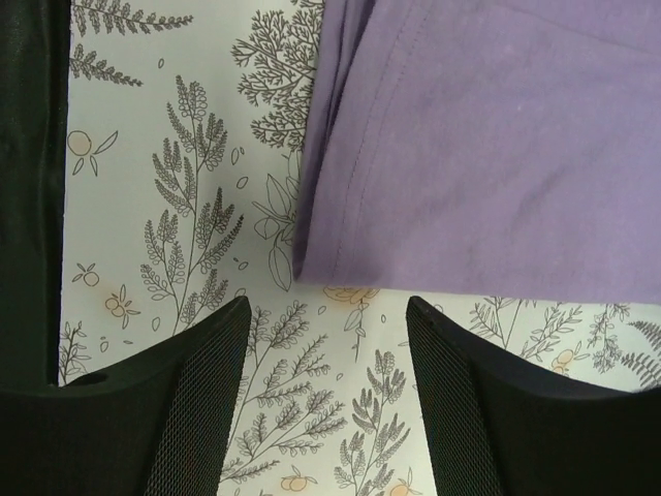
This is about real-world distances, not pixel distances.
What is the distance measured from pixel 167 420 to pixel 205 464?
3.0 cm

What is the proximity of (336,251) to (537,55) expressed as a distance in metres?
0.114

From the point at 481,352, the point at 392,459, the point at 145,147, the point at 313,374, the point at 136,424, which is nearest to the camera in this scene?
the point at 136,424

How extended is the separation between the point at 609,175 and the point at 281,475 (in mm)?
218

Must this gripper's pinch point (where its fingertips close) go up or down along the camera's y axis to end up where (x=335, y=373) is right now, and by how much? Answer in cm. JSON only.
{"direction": "down", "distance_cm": 3.9}

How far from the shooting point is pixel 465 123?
16.6 centimetres

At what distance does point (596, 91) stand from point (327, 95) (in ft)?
0.382

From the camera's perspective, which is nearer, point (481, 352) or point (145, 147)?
point (481, 352)

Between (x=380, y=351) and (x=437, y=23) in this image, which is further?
(x=380, y=351)

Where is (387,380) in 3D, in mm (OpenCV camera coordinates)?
(28, 64, 201)

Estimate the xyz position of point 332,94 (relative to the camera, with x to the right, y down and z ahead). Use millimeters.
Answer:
(0, -60, 153)

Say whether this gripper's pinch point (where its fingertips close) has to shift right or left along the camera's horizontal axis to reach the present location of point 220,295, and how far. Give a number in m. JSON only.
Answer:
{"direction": "left", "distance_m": 0.045}

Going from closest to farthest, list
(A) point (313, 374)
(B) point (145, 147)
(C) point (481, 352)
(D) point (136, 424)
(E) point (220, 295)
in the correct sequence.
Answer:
(D) point (136, 424)
(C) point (481, 352)
(B) point (145, 147)
(E) point (220, 295)
(A) point (313, 374)

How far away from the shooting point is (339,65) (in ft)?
0.493

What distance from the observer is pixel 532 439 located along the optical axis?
0.057 metres

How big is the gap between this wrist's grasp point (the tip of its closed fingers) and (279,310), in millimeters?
37

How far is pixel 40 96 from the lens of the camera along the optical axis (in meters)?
0.136

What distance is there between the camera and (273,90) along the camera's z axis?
14.9cm

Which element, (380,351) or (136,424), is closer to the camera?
(136,424)

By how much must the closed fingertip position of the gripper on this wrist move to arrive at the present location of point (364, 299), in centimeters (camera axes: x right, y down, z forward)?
(1.6, 0.2, 3.5)

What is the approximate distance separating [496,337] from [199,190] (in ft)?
0.518

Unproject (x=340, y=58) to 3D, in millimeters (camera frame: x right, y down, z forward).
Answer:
(3, -72, 150)

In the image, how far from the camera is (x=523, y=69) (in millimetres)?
163

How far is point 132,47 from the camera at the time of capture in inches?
5.37

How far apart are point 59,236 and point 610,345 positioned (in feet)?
0.895

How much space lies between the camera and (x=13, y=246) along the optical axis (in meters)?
0.150

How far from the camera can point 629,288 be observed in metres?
0.210
